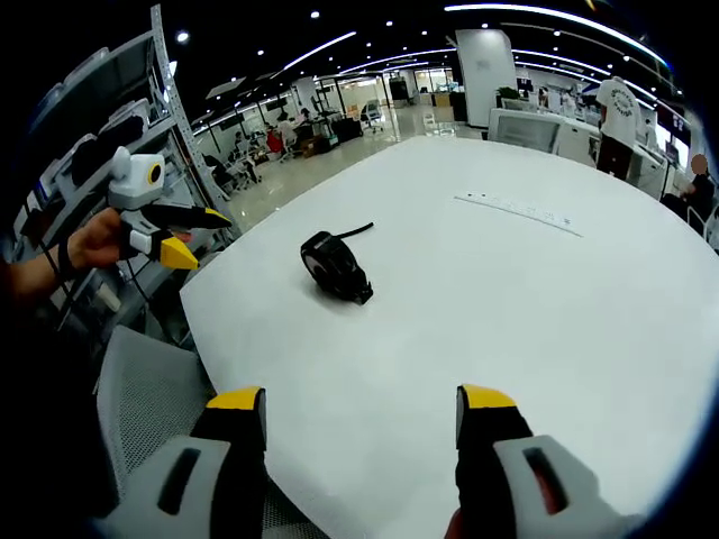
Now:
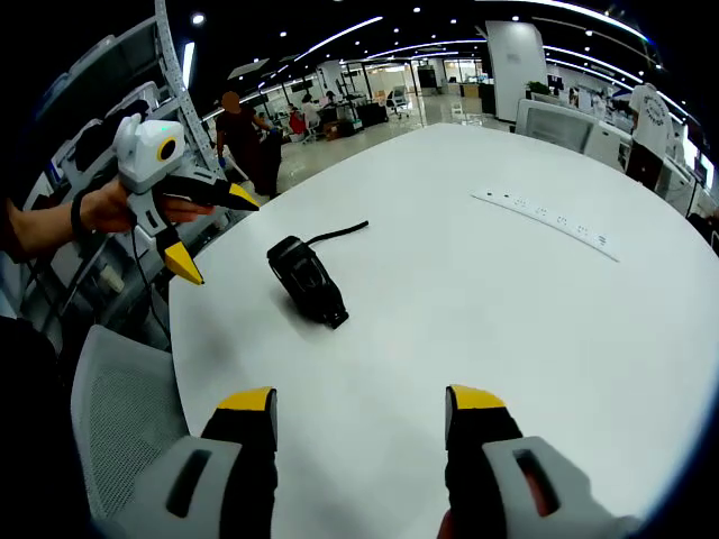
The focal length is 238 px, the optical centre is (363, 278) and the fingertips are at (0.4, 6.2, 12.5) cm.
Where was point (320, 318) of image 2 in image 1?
[351, 296]
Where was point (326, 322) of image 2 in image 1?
[355, 299]
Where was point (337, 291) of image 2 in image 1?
[363, 274]
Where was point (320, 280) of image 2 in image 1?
[352, 264]
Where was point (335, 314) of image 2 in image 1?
[363, 292]
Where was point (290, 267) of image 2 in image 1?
[327, 254]
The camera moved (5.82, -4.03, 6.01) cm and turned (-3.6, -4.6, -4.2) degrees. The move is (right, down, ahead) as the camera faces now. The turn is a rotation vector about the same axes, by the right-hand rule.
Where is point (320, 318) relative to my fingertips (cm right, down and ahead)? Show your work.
Same point in image 1: (351, 296)
Lens distortion: small
With the camera's turn undone = (351, 296) rotated by (3.6, 4.6, 4.2) degrees = (369, 281)
Shift in x = 369 - 320 = 49 px
Pixels from centre = 369 - 363 = 6 px
Depth = (focal length * move right - pixels from centre * move ahead) / shift = (238 * 5.82 - 6 * 6.01) / 49 = (1385.16 - 36.06) / 49 = 1349.1 / 49 = 27.5 cm
Right of the camera ~ -5.0 cm
Down from the camera ~ 4.8 cm
Offset = (right, down, depth) - fingertips = (-5.0, 4.8, 27.5) - (0.4, 6.2, 12.5) = (-5.4, -1.4, 15.0) cm
Between the fingers? no
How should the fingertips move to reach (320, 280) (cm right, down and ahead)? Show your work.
Same point in image 1: (352, 264)
Lens distortion: small
With the camera's turn undone = (352, 264) rotated by (3.6, 4.6, 4.2) degrees = (373, 249)
Shift in x = 373 - 320 = 53 px
Pixels from centre = 373 - 363 = 10 px
Depth = (focal length * move right - pixels from centre * move ahead) / shift = (238 * 5.82 - 10 * 6.01) / 53 = (1385.16 - 60.1) / 53 = 1325.06 / 53 = 25.0 cm
Right of the camera = (x - centre x) * depth / focal length = (320 - 363) * 25.0 / 238 = -4.5 cm
Down from the camera = (y - centre y) * depth / focal length = (280 - 278) * 25.0 / 238 = 0.2 cm
Offset = (right, down, depth) - fingertips = (-4.5, 0.2, 25.0) - (0.4, 6.2, 12.5) = (-4.9, -6.0, 12.5) cm
Between the fingers? no
